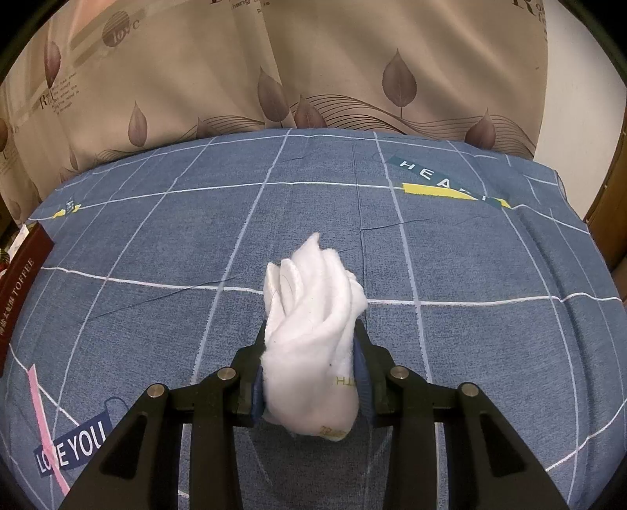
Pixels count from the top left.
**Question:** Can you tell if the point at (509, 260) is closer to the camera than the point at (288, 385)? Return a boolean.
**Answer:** false

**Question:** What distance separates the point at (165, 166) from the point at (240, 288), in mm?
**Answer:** I get 269mm.

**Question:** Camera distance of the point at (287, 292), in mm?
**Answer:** Its depth is about 100mm.

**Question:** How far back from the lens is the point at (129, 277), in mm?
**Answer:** I'd say 154mm.

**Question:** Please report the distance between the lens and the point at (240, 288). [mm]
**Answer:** 144mm, roughly.

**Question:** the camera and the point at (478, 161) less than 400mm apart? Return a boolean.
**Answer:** true

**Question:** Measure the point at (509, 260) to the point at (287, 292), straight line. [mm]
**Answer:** roughly 179mm

